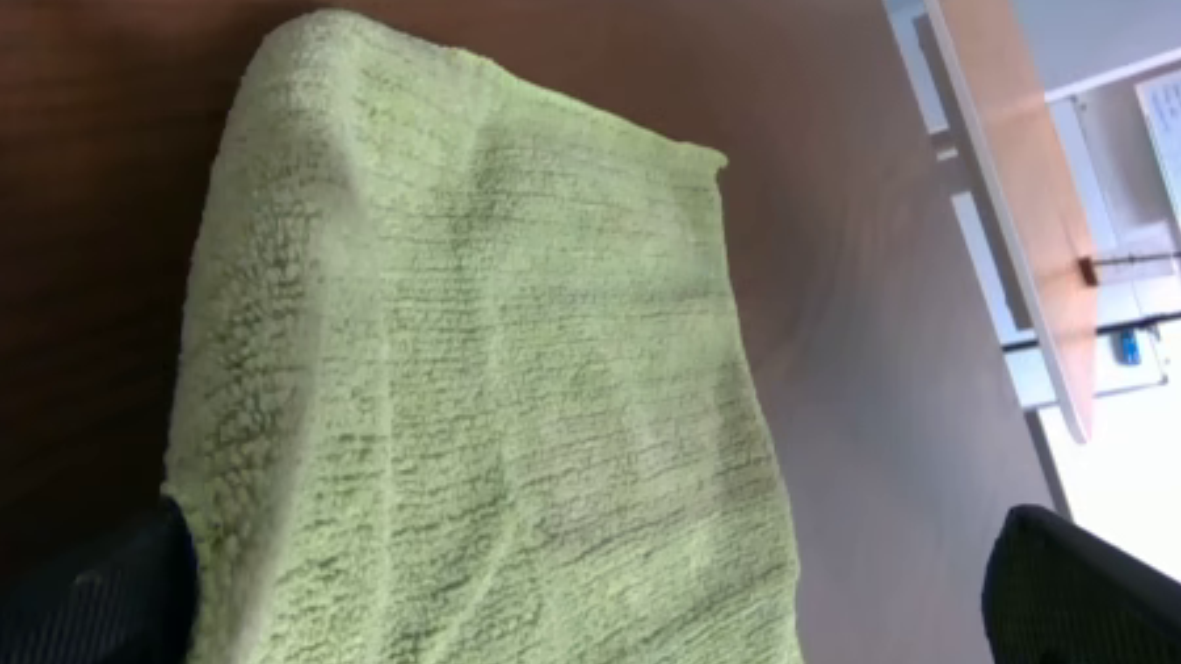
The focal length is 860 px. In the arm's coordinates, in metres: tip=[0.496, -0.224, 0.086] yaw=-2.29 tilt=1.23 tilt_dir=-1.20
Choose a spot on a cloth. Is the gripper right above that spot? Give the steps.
Cloth: at (473, 484)
Spot straight below the gripper: (122, 609)
Offset right in the picture ≈ 0.070 m
Offset up in the picture ≈ 0.035 m
Picture right, in the arm's axes = (cos(yaw), sin(yaw)) = (cos(-2.29), sin(-2.29)) = (-0.659, -0.752)
Picture up, in the arm's axes = (-sin(yaw), cos(yaw)) = (0.752, -0.659)
Move = offset right * picture right + offset up * picture up = 0.070 * (-0.659, -0.752) + 0.035 * (0.752, -0.659) = (-0.020, -0.076) m
New position = tip + move = (0.496, -0.224) + (-0.020, -0.076) = (0.476, -0.300) m
Length of the move = sqrt((-0.020)^2 + (-0.076)^2) = 0.079 m
Lined up (within 0.02 m)? 0.079 >= 0.02, so no
